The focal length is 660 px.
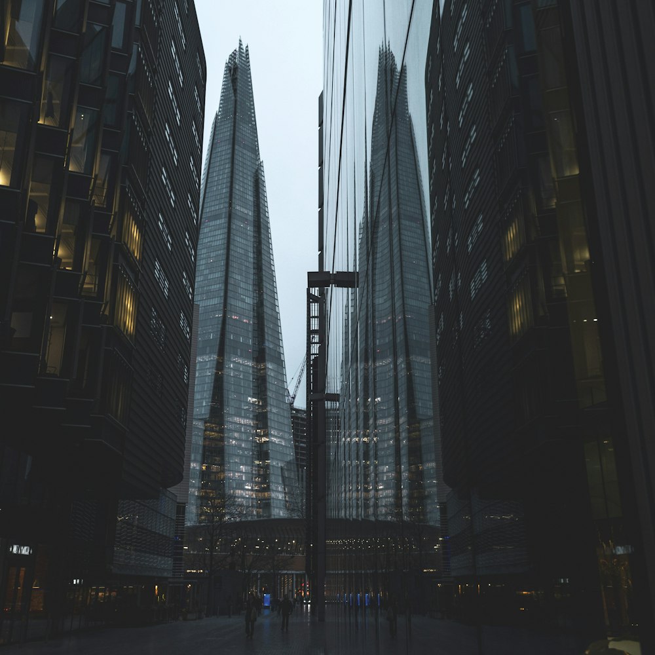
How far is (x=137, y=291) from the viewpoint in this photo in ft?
103

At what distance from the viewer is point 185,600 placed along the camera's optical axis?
230 ft

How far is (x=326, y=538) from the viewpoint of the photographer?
27000 mm

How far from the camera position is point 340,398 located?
15.9 m

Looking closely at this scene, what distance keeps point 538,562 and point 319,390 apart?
31.5 meters

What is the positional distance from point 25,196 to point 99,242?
5.97 meters

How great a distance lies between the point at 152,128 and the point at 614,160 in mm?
37265

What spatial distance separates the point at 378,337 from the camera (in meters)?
6.53

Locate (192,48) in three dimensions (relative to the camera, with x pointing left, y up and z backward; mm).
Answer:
(10979, 22786, -53969)

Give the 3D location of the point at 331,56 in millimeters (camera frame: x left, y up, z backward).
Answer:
(-111, 8379, -20469)

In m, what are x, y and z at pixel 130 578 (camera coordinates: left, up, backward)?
(14.10, -17.95, -47.41)

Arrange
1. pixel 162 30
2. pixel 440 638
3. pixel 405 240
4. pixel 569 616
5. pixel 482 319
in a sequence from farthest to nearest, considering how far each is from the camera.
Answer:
pixel 162 30, pixel 405 240, pixel 440 638, pixel 482 319, pixel 569 616

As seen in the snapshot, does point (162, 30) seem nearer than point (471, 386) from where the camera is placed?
No

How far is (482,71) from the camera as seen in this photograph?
92.6 inches

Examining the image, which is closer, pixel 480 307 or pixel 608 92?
pixel 608 92

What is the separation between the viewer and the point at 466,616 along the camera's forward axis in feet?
8.56

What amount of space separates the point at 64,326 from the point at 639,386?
76.4 ft

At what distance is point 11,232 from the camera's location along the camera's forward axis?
19.0 meters

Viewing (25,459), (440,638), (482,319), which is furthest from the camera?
(25,459)

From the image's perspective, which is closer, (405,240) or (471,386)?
(471,386)

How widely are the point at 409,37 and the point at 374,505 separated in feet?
15.5

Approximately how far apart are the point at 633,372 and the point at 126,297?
95.3ft

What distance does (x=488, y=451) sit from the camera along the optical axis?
236 cm
